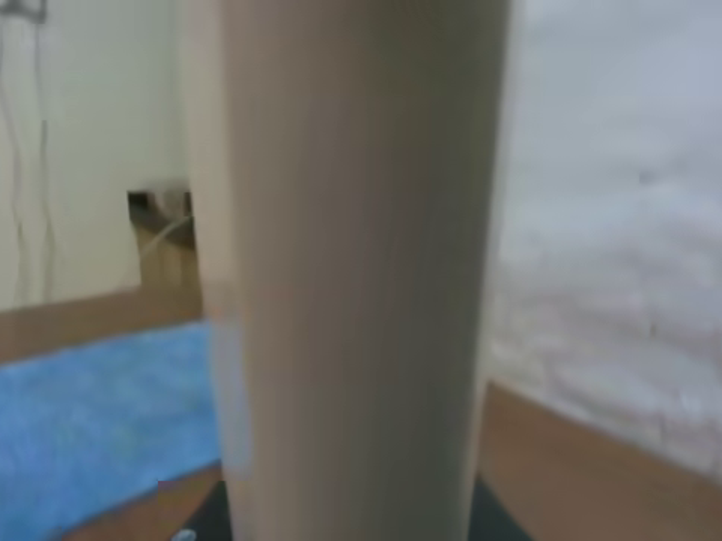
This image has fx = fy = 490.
estimated depth of pixel (124, 308) ... 73.2 centimetres.
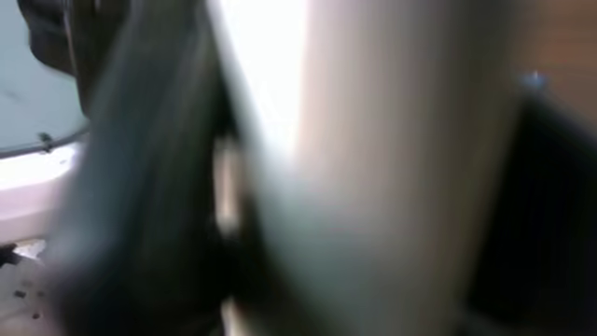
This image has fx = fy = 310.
estimated depth of pixel (20, 301) ... 26.7 centimetres.
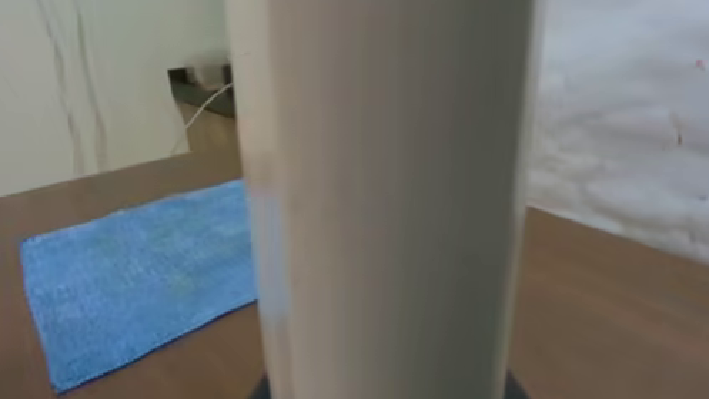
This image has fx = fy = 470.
estimated depth of pixel (43, 37) ... 118.8 centimetres.
